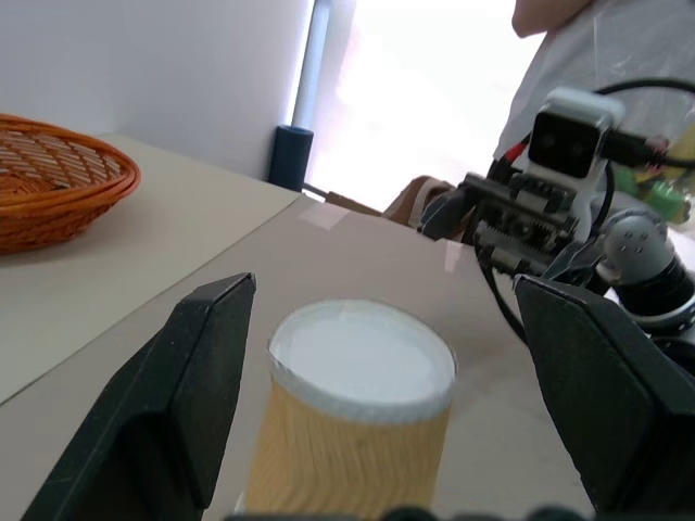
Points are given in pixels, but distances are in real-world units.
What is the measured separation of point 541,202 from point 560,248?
29mm

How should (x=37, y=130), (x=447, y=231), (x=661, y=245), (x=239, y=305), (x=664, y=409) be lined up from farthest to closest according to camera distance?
(x=37, y=130) > (x=661, y=245) > (x=447, y=231) > (x=239, y=305) > (x=664, y=409)

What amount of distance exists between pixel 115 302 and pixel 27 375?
0.311 feet

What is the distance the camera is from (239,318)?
0.297 feet

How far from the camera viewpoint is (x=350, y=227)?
2.164 feet

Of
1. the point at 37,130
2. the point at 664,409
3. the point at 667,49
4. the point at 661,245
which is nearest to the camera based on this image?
the point at 664,409

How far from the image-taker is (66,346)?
0.999ft

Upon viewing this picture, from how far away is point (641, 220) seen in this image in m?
0.324

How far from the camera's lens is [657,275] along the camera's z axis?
34.2cm

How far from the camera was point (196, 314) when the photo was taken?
0.073m

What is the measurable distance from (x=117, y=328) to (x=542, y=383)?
0.329 meters

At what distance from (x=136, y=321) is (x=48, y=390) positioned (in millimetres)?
86

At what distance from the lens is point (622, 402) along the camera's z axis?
0.066 m

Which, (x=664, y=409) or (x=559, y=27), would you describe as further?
(x=559, y=27)

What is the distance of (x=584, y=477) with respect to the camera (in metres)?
0.073

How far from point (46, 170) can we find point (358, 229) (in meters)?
0.411

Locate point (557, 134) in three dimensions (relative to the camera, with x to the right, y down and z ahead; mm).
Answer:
(126, -75, 252)

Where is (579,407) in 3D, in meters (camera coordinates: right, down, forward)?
(0.043, 0.027, 0.078)

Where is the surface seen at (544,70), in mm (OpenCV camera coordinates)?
(426, -407, 907)

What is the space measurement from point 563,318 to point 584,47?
1.007 m

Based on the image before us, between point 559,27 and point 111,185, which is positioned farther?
point 559,27

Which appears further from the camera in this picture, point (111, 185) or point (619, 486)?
point (111, 185)

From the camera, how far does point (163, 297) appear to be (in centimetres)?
38.3
